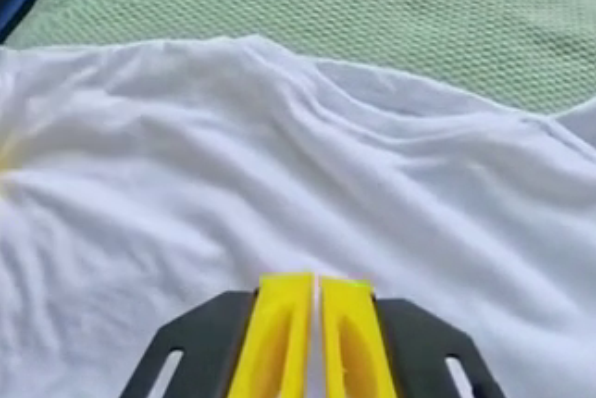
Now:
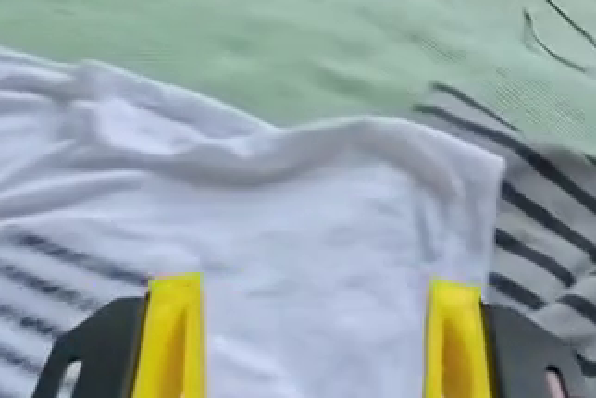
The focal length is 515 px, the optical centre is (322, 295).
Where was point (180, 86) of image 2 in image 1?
[376, 64]
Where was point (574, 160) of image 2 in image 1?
out of view
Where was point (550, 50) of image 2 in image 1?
out of view
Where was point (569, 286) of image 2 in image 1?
out of view
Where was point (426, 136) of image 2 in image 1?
out of view
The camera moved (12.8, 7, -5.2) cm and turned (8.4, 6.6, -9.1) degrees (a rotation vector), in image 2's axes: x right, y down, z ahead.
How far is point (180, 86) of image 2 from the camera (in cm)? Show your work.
In image 1: (376, 64)
Lens distortion: too large to triangulate
Estimated depth: about 37.6 cm
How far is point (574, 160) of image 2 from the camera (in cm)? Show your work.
In image 1: out of view, so can't triangulate
Estimated depth: about 32.8 cm
